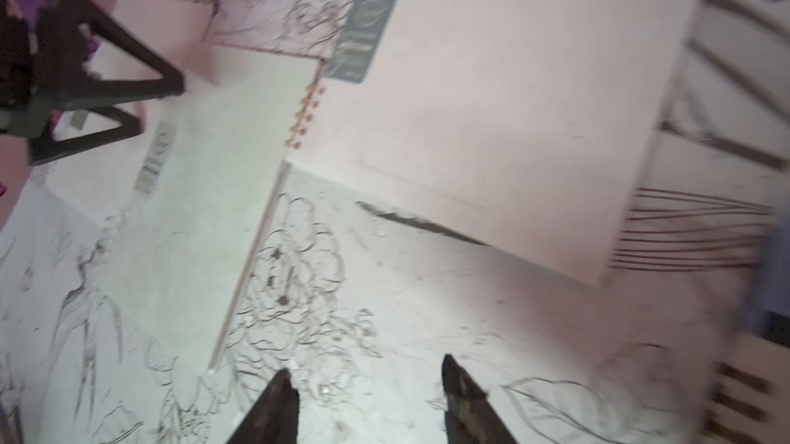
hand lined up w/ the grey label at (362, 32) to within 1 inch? no
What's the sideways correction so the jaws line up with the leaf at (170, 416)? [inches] left 5.5 inches
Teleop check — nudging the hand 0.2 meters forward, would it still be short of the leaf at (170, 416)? no
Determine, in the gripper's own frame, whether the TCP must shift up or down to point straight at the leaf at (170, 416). down
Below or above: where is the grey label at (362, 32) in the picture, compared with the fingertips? above
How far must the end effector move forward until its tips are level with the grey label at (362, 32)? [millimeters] 186 millimeters
